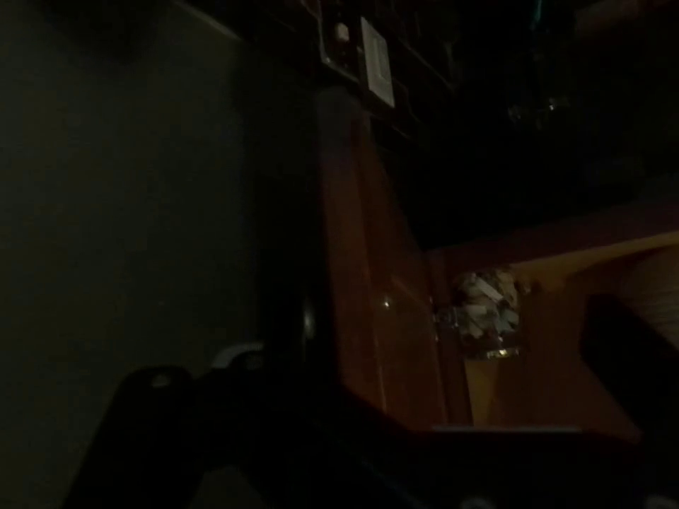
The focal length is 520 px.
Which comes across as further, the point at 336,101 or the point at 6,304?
the point at 6,304

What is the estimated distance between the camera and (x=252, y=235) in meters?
0.488

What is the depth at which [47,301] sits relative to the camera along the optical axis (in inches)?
12.72

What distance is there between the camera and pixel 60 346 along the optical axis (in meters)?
0.323

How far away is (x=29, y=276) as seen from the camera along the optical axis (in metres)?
0.316

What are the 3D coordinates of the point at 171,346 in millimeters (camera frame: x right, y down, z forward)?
(-126, 69, 390)

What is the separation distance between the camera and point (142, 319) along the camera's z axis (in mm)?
375

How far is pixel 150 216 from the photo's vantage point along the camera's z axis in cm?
39.9

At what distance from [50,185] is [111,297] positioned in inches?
3.27

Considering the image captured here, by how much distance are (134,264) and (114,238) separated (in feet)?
0.075

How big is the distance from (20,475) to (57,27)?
0.967ft

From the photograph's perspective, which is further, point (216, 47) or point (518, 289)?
point (518, 289)

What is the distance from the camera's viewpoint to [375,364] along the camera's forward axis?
20.7cm

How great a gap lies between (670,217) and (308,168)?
389mm

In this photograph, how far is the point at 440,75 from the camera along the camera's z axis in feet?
3.286

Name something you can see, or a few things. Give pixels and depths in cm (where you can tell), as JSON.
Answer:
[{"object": "open door", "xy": [357, 282], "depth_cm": 21.5}, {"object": "glass jar", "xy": [489, 310]}]

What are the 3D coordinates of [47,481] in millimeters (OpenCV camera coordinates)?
(-170, 133, 304)
